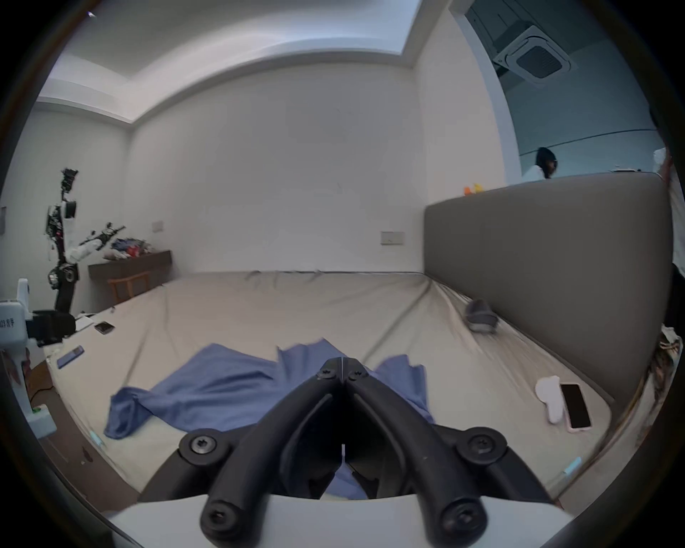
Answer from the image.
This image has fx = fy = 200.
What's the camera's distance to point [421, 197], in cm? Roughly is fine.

around 139cm

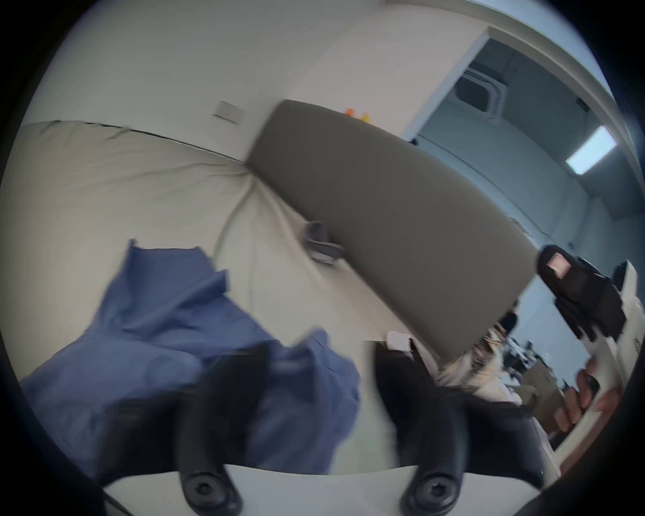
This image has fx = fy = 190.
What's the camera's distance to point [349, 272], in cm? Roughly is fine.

around 63cm

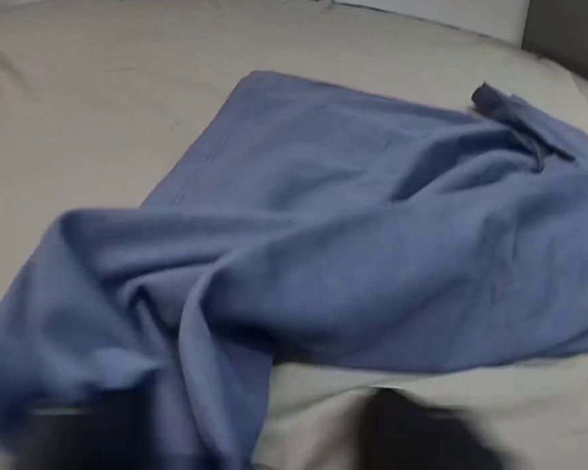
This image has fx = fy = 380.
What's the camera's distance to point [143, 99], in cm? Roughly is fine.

around 29cm

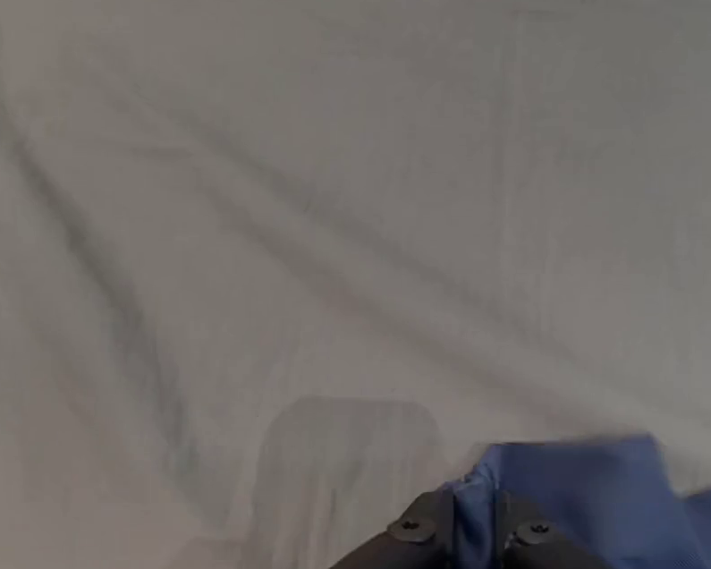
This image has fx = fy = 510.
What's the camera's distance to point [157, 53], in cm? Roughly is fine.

around 25cm

